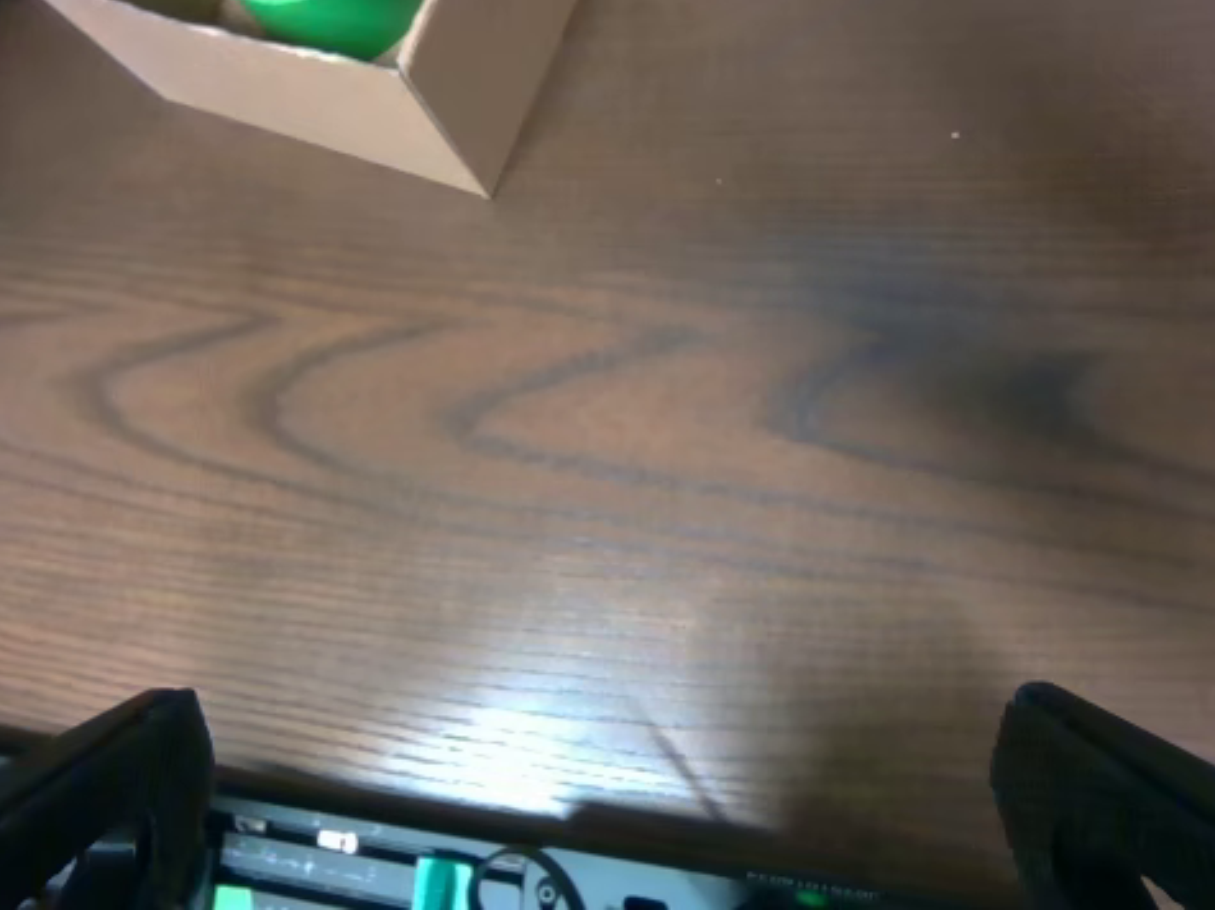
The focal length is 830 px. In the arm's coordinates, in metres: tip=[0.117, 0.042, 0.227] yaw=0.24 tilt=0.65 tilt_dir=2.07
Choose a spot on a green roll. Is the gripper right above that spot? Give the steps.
Green roll: at (338, 26)
Going straight down, the gripper lands at: (712, 653)
Error right in the picture ≈ -0.158 m
Error up in the picture ≈ 0.268 m
Picture right, in the arm's axes = (cos(yaw), sin(yaw)) = (cos(0.24), sin(0.24)) = (0.971, 0.238)
Picture up, in the arm's axes = (-sin(yaw), cos(yaw)) = (-0.238, 0.971)
Move = error right · picture right + error up · picture up = -0.158 · (0.971, 0.238) + 0.268 · (-0.238, 0.971) = (-0.217, 0.223) m
New position = tip + move = (0.117, 0.042) + (-0.217, 0.223) = (-0.100, 0.265) m
Distance to move = √((-0.217)² + 0.223²) = 0.311 m
Lined up (within 0.02 m)? 0.311 ≥ 0.02, so no
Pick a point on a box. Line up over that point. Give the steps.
Box: at (418, 113)
Going straight down, the gripper lands at: (712, 653)
Error right in the picture ≈ -0.103 m
Error up in the picture ≈ 0.198 m
Picture right, in the arm's axes = (cos(yaw), sin(yaw)) = (cos(0.24), sin(0.24)) = (0.971, 0.238)
Picture up, in the arm's axes = (-sin(yaw), cos(yaw)) = (-0.238, 0.971)
Move = error right · picture right + error up · picture up = -0.103 · (0.971, 0.238) + 0.198 · (-0.238, 0.971) = (-0.147, 0.168) m
New position = tip + move = (0.117, 0.042) + (-0.147, 0.168) = (-0.030, 0.210) m
Distance to move = √((-0.147)² + 0.168²) = 0.223 m
Already lined up (within 0.02 m)? 0.223 ≥ 0.02, so no
